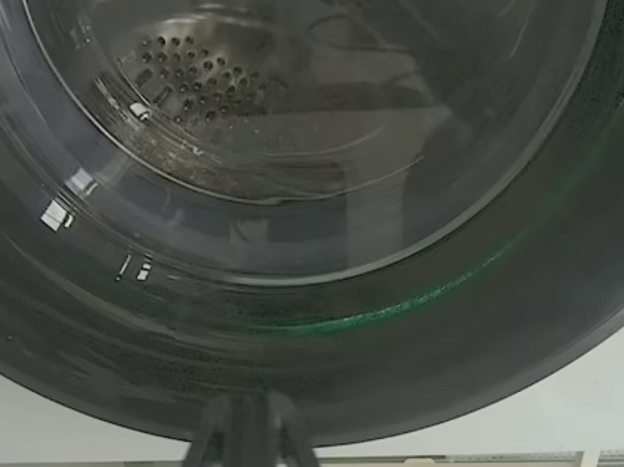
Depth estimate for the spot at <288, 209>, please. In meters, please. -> 0.386 m.
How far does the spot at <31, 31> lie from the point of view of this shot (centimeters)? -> 35.8 cm.
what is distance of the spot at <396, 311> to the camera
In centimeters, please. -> 37.9 cm.
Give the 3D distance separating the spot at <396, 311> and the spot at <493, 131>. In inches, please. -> 4.0 in.
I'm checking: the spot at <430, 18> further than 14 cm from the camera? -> Yes.
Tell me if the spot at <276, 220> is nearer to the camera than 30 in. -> Yes.
